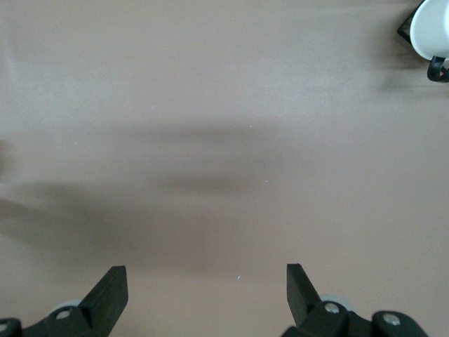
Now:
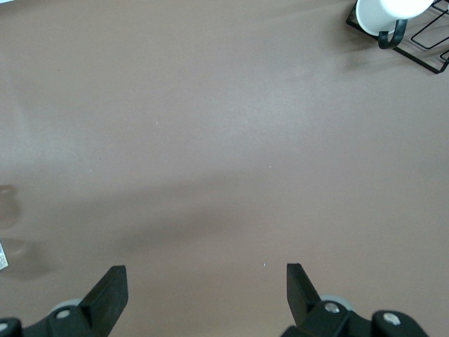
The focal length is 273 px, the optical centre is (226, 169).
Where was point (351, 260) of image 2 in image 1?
[330, 294]
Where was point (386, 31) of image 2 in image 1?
[442, 58]
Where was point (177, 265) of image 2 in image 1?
[152, 255]
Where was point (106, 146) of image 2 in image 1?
[97, 120]
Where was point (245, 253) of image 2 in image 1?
[222, 260]
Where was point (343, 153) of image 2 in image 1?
[351, 183]
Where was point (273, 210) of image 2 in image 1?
[259, 226]
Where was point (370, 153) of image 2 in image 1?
[382, 190]
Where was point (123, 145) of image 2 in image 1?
[115, 123]
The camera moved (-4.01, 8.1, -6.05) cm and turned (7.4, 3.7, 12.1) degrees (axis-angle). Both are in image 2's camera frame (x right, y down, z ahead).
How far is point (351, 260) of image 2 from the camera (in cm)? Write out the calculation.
In image 1: (330, 294)
Lens distortion: small
With the camera's turn undone = (330, 294) rotated by (-7.4, -3.7, -12.1) degrees = (345, 311)
Shift in y = 311 - 260 = 51 px
Pixels from centre = 311 - 169 = 142 px
Depth = (focal length * move down - pixels from centre * move ahead) / shift = (273 * 8.1 - 142 * (-6.05)) / 51 = (2211.3 - (-859.1)) / 51 = 3070.4 / 51 = 60.2 cm
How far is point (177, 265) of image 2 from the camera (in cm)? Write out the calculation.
In image 1: (152, 255)
Lens distortion: small
With the camera's turn undone = (152, 255) rotated by (-7.4, -3.7, -12.1) degrees = (153, 314)
Shift in y = 314 - 265 = 49 px
Pixels from centre = 314 - 169 = 145 px
Depth = (focal length * move down - pixels from centre * move ahead) / shift = (273 * 8.1 - 145 * (-6.05)) / 49 = (2211.3 - (-877.25)) / 49 = 3088.55 / 49 = 63.0 cm
